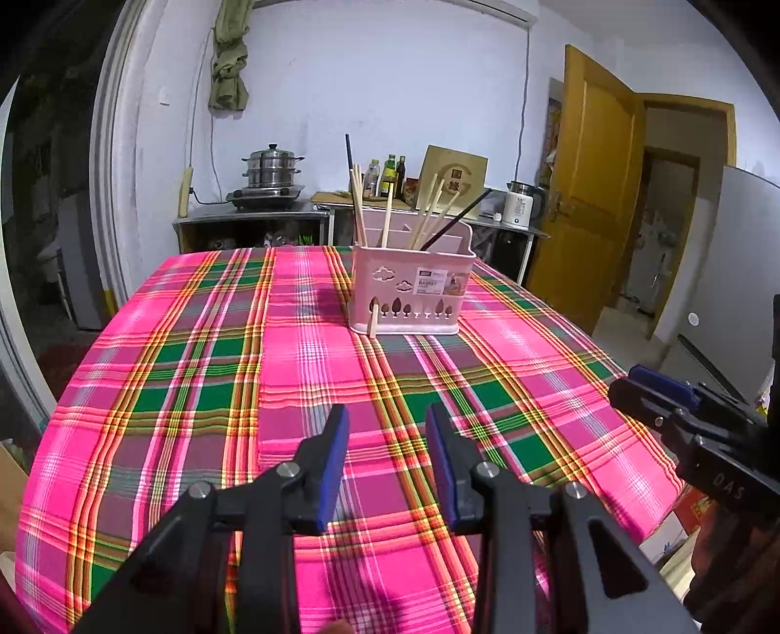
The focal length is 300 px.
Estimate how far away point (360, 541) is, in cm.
15.9
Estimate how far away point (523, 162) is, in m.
1.544
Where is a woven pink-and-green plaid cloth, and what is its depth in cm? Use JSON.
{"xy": [231, 355], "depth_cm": 30.0}
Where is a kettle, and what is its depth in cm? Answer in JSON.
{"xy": [526, 201], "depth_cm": 124.6}
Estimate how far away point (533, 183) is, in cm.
162.7
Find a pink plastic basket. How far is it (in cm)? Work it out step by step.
Pixel: (418, 289)
Endpoints: (352, 270), (468, 279)
Span in the image = sqrt((468 - 352)**2 + (279 - 270)**2) = 116 px
True span ~ 14.3 cm
Distance from the camera = focal length * true span / span in the image = 300 * 14.3 / 116 = 37.0 cm
